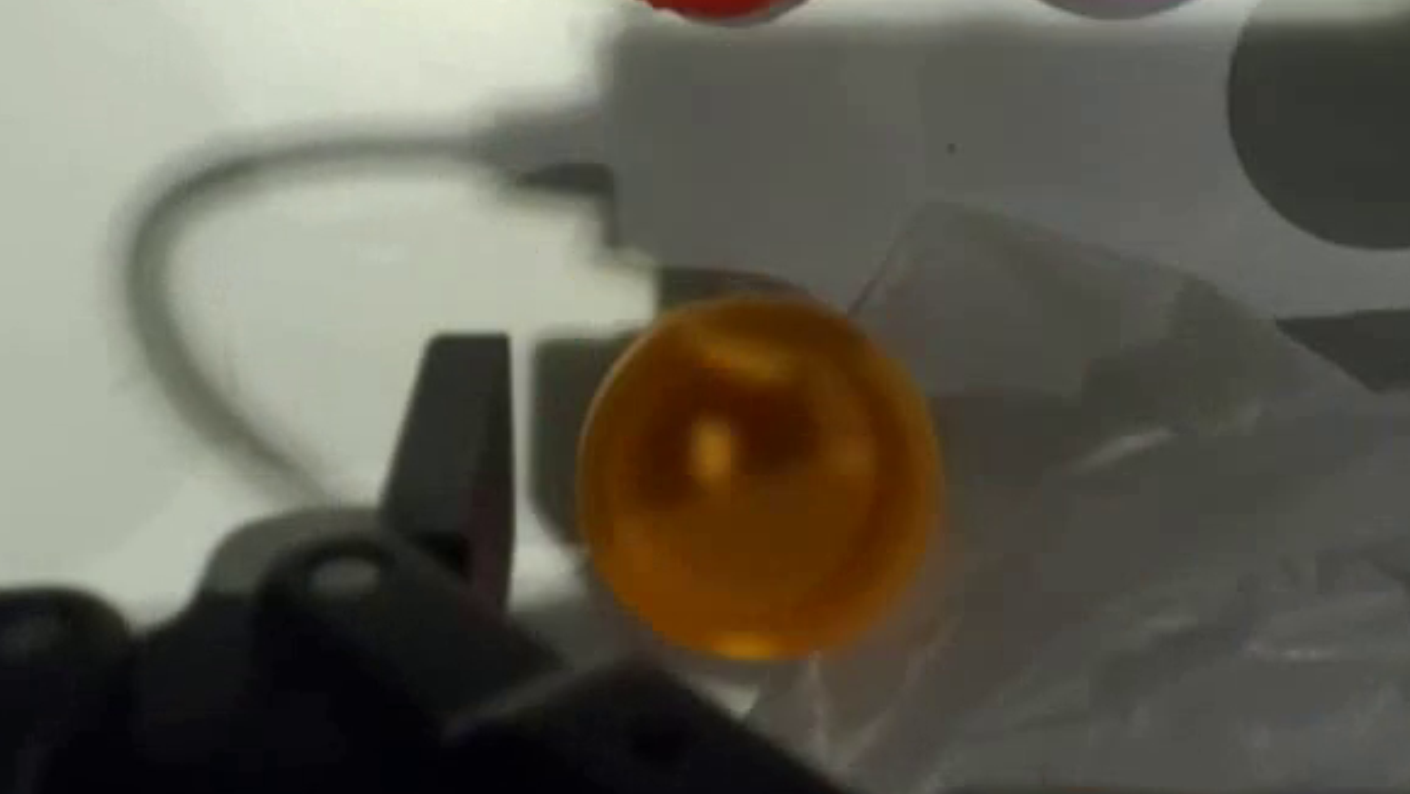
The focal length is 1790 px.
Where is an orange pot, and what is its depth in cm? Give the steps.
Position in the image: (763, 476)
Edges: (744, 660), (773, 296)
Size in pixels = √((773 − 744)² + (660 − 296)²) = 365 px
True size ≈ 5.1 cm
Depth = focal length × true size ÷ size in pixels = 1790 × 5.1 ÷ 365 = 25.0 cm
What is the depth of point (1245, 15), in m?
0.295
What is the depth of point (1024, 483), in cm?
28.0
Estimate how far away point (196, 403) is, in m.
0.305
